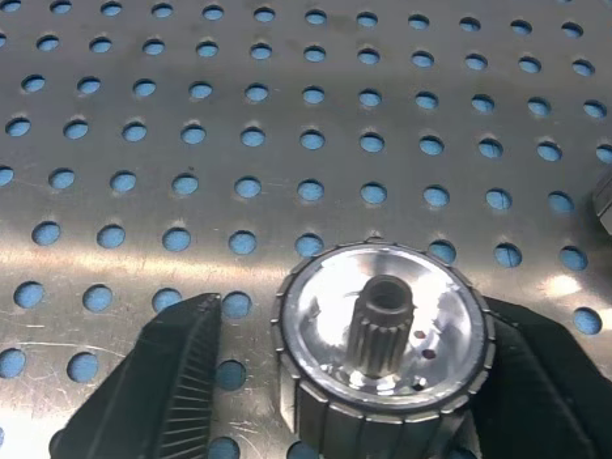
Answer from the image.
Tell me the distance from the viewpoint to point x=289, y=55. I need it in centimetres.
16 centimetres
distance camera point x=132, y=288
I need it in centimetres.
12 centimetres
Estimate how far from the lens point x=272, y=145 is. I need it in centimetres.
14 centimetres
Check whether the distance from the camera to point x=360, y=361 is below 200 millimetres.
Yes
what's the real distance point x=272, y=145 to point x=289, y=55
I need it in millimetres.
35 millimetres
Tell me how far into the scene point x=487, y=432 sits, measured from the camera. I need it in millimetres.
88 millimetres
